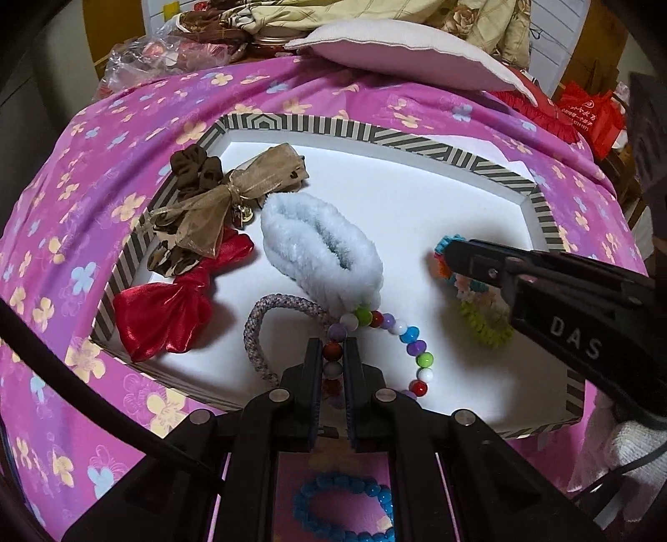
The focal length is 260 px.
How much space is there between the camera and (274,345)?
0.144 m

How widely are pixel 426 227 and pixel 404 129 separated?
15.6 centimetres

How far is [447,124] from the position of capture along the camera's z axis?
0.944 feet

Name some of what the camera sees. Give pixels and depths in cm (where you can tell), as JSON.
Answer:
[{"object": "red satin bow", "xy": [167, 315], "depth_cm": 12.2}, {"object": "fluffy pale-blue scrunchie", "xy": [321, 254], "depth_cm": 12.3}, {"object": "brown scrunchie", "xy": [194, 169], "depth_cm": 15.6}, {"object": "grey woven hair tie", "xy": [261, 329]}, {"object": "pink bedspread", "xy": [104, 138]}, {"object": "striped tray", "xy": [388, 140], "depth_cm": 20.3}]

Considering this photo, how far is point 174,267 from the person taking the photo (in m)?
0.132

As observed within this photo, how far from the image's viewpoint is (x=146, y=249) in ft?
0.478

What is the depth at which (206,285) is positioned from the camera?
0.457 feet

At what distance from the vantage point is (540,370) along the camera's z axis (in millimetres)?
146

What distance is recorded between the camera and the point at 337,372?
122mm

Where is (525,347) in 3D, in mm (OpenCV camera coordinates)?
(149, 52, 154)

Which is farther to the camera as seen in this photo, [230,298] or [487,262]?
[230,298]

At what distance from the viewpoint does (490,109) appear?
0.295 m

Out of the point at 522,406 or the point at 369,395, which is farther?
the point at 522,406

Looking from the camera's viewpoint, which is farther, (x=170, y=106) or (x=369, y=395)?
(x=170, y=106)

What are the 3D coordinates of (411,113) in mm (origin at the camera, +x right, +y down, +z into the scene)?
(105, -228, 285)

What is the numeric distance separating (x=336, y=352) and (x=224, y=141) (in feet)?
0.743

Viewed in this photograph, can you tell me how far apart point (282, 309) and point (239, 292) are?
0.030 metres

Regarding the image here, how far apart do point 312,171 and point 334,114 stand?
0.108 meters
